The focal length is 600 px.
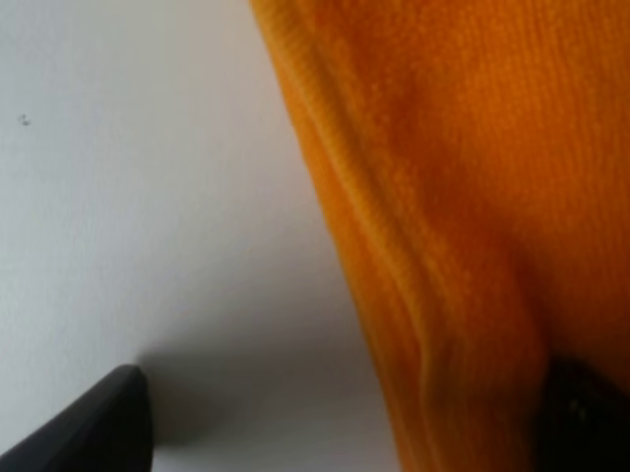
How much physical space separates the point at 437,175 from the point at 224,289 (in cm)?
4.6

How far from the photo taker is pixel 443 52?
10.2 centimetres

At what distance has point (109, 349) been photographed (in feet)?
0.384

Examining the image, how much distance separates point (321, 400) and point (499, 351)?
0.038 metres

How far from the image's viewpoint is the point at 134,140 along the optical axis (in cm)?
11.0

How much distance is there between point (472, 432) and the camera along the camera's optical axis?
107 mm

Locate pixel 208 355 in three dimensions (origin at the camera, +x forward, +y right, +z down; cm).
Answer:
(11.8, -2.1, 2.4)

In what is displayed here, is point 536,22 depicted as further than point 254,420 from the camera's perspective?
No

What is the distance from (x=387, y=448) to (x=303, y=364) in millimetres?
25

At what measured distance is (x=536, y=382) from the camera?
105 millimetres

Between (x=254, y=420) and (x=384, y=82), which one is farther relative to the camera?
(x=254, y=420)

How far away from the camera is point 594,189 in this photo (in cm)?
10.2

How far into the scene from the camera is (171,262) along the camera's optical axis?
0.375ft

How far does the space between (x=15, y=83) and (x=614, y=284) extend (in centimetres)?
11.1

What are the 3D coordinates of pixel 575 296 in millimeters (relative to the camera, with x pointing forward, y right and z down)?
(106, 46, 11)

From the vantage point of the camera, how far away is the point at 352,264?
0.362 feet

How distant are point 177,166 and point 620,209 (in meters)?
0.078

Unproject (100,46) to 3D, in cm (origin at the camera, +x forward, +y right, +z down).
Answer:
(10.7, -3.8, -3.3)

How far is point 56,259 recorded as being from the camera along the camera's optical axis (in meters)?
0.113

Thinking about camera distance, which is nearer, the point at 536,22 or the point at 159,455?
the point at 536,22
